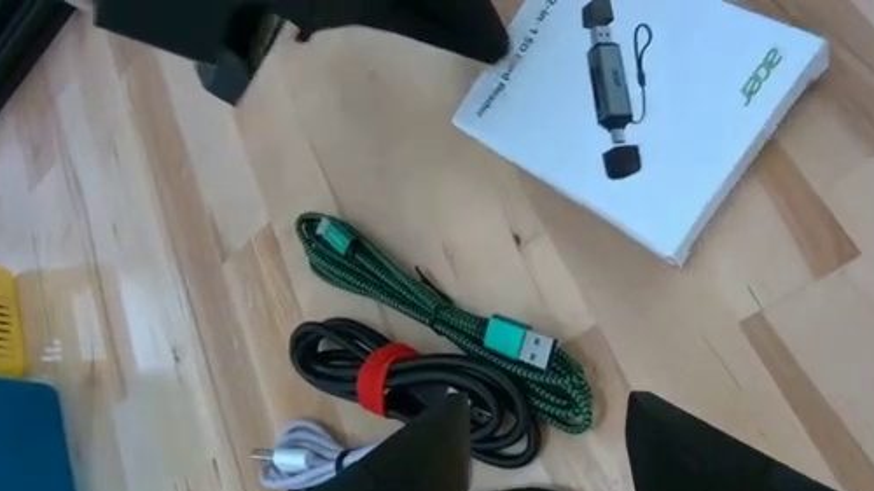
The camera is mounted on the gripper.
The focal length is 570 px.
how far left right up down to get on the box at column 631, row 103
Tell me briefly.
Move 3.8 cm right and 5.9 cm up.
Forward distance along the approach axis, fingertips to the box at column 631, row 103? Tell me briefly.
About 13.0 cm, forward only.
